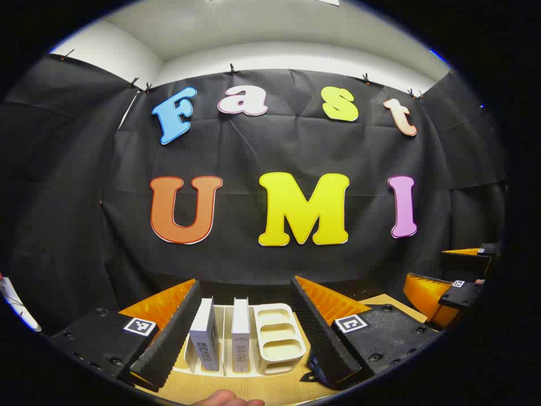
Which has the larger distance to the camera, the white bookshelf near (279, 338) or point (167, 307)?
the white bookshelf near (279, 338)
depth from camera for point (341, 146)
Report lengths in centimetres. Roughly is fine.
63 cm
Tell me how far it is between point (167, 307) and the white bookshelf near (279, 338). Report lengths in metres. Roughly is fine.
0.32 m
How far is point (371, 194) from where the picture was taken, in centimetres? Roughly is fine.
60 cm
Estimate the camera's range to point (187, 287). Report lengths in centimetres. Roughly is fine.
12 cm
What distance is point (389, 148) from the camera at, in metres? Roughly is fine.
0.61 m
